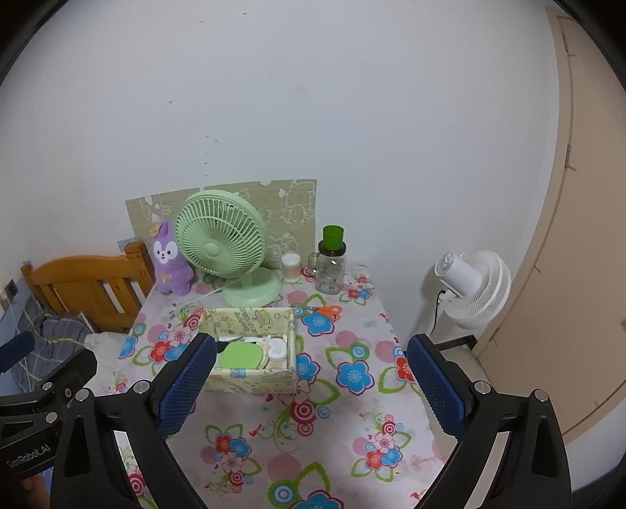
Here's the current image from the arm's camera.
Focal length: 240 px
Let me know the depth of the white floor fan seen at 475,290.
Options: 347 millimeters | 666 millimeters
666 millimeters
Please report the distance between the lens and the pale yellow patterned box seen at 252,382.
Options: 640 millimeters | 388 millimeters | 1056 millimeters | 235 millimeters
388 millimeters
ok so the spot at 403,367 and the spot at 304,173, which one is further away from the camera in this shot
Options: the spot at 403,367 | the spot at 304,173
the spot at 304,173
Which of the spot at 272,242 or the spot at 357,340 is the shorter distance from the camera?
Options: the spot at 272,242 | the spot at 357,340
the spot at 357,340
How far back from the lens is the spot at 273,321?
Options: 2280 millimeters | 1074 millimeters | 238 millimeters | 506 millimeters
506 millimeters
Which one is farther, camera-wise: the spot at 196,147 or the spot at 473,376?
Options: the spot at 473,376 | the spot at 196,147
the spot at 473,376
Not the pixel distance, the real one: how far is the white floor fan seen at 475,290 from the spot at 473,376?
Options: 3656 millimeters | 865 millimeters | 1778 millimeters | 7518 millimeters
865 millimeters
